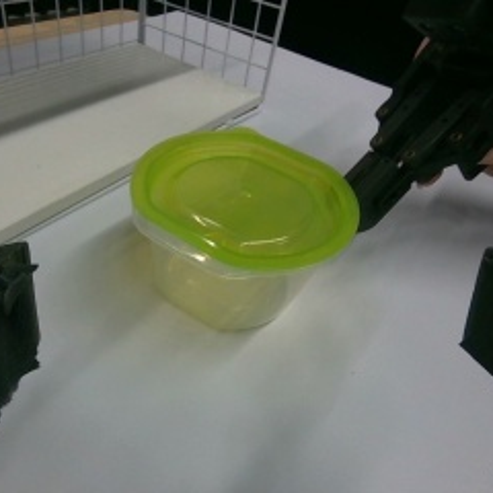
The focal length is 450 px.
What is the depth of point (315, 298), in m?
0.25
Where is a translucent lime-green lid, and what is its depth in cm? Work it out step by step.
Location: (243, 196)
Edges: (148, 151), (341, 248)
Span in the image = sqrt((341 - 148)^2 + (248 - 151)^2) = 216 px
True span ≈ 10.1 cm
Distance from the camera = focal length * true span / span in the image = 450 * 10.1 / 216 = 21.0 cm
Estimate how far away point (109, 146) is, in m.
0.31
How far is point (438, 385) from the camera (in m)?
0.22
